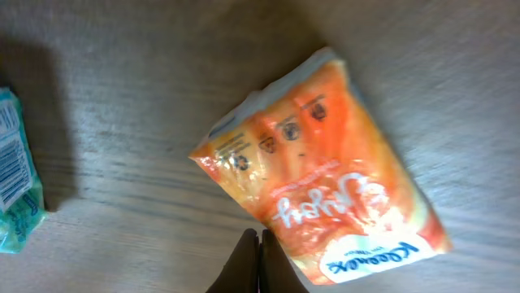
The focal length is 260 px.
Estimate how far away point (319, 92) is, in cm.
7.7
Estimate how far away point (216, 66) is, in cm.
9.2
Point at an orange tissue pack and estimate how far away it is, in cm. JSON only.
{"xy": [326, 170], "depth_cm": 8.5}
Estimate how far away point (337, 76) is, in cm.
7.6
